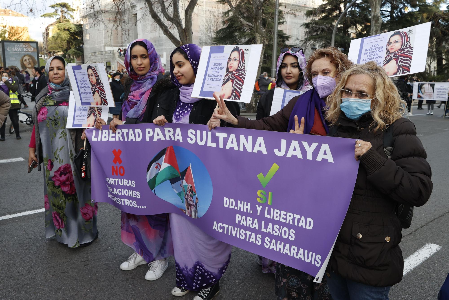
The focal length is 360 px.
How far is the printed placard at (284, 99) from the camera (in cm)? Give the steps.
Edges: (269, 115), (302, 91)
Physical size ~ 32.6 cm
Size in the image = sqrt((302 - 269)**2 + (115 - 91)**2) = 41 px
Depth = focal length * physical size / size in the image = 360 * 32.6 / 41 = 286.2 cm
